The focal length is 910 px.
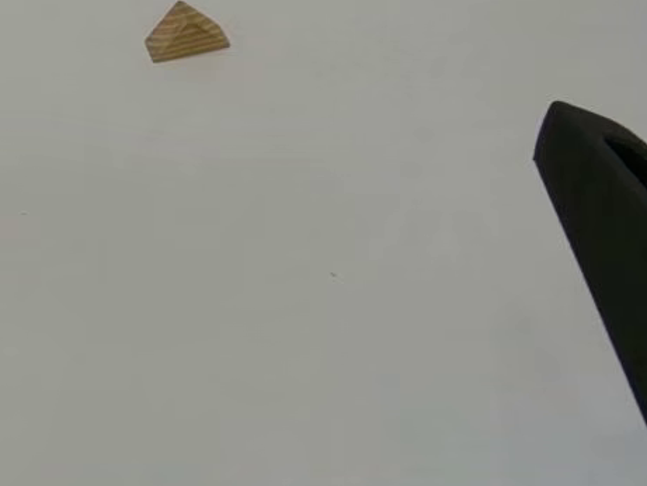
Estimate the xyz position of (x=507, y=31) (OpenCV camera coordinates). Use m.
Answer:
(0.106, -0.127, 0.561)

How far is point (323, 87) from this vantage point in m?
0.514

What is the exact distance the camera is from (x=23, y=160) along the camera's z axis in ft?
1.501

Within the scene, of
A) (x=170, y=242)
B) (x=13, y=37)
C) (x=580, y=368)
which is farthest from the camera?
(x=13, y=37)

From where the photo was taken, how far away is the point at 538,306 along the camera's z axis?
419 mm

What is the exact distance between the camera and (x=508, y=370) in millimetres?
395

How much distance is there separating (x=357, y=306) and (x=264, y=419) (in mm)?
71

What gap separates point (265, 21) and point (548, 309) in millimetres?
249

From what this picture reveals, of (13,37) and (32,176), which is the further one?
(13,37)

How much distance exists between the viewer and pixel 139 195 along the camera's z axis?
446 millimetres

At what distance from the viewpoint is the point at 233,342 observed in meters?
0.392

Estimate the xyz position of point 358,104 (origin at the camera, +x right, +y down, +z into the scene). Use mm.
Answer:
(17, -76, 505)

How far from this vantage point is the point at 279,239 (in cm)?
43.4

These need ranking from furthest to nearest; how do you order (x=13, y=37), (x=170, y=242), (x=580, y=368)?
1. (x=13, y=37)
2. (x=170, y=242)
3. (x=580, y=368)

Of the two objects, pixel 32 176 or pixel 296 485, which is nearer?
pixel 296 485

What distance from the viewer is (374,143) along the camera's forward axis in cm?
48.4

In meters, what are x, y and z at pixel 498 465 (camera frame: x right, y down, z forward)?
(0.063, 0.083, 0.366)

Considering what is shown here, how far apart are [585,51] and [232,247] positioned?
0.254 m

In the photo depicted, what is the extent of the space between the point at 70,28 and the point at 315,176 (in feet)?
0.641

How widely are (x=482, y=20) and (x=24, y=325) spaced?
1.100 feet

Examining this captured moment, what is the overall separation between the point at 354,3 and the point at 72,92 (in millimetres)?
189

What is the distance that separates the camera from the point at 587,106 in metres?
0.517

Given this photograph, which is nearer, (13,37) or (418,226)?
(418,226)
